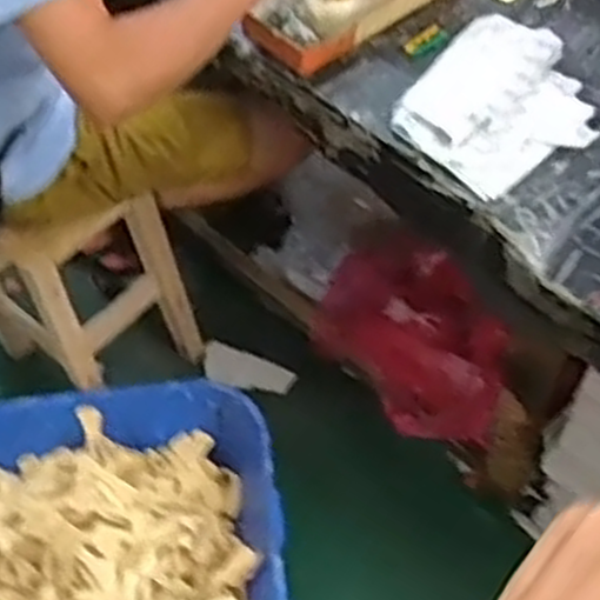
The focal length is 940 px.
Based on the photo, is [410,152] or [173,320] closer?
[410,152]

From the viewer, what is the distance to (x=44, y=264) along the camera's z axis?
1385 millimetres

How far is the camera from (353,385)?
177.3 centimetres

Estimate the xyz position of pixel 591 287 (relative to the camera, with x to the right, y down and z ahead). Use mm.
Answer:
(305, -13, 973)

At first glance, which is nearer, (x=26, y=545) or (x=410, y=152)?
(x=410, y=152)

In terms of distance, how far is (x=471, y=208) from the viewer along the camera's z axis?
1.069 metres

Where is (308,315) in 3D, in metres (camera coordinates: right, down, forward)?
(0.016, 0.029, 1.682)

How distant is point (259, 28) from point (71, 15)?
1.075ft

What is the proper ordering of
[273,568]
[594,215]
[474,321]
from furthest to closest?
[474,321], [273,568], [594,215]

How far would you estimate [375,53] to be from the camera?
48.52 inches

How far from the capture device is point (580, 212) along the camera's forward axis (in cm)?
104.6

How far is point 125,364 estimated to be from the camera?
1.725 metres

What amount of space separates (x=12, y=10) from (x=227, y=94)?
1.572 feet

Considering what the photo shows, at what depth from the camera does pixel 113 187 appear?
1334mm

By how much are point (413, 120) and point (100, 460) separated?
2.523ft

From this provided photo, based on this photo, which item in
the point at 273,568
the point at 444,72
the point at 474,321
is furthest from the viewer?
the point at 474,321

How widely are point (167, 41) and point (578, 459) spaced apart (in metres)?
0.757

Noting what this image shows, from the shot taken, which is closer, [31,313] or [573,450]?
[573,450]

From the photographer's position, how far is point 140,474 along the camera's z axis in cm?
153.7

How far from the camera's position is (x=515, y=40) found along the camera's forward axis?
1.185 metres

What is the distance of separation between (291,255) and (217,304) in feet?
0.555

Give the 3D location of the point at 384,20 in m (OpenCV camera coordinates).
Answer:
(0.110, -0.361, 1.244)

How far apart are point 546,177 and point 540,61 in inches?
7.18
